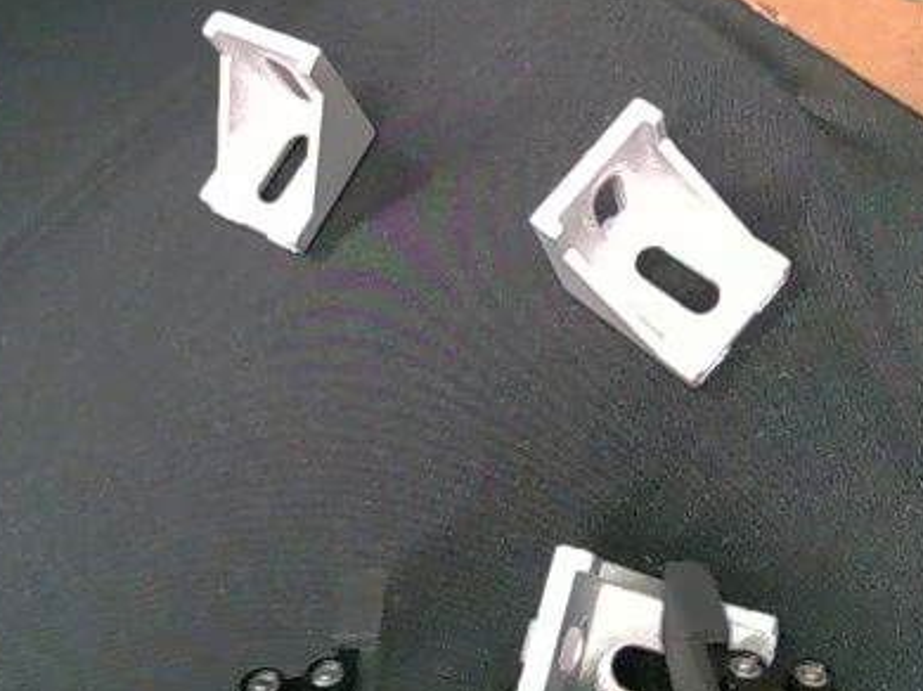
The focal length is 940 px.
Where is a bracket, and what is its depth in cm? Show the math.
Location: (642, 242)
Edges: (601, 316), (712, 189)
Size in the image = sqrt((712 - 601)**2 + (316 - 189)**2) = 169 px
Real size ~ 3.7 cm
Distance = focal length * real size / size in the image = 940 * 3.7 / 169 = 20.6 cm
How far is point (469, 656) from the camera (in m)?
0.20
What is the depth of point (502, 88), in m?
0.25
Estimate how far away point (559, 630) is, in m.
0.18
